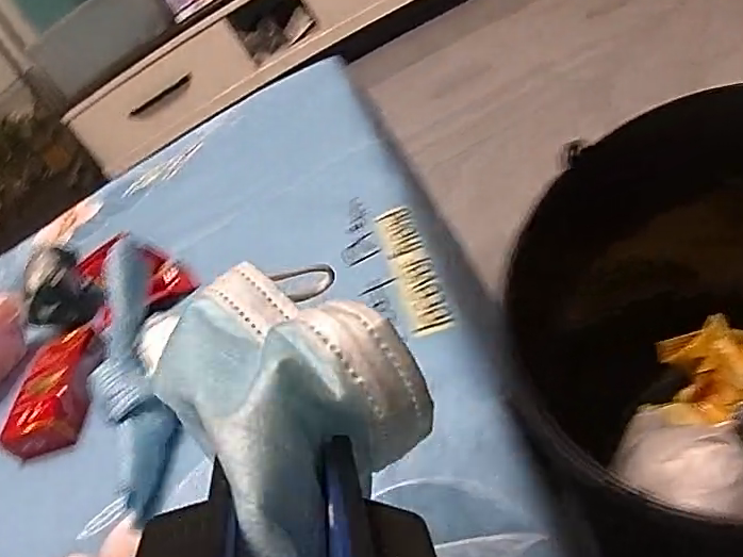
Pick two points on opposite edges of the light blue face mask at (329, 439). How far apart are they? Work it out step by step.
Actual size ≈ 3.8 cm
Opposite edges: (230, 484), (428, 395)
Size in pixels = √((428 - 230)² + (484 - 395)²) = 217 px
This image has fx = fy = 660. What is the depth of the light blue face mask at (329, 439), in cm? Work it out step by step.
Distance from the camera = focal length × actual size / size in pixels = 660 × 3.8 / 217 = 11.6 cm
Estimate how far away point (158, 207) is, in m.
0.58
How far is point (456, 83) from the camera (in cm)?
146.8
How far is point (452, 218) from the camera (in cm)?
108.0
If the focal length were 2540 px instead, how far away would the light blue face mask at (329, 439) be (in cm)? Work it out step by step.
Distance from the camera = focal length × actual size / size in pixels = 2540 × 3.8 / 217 = 44.5 cm
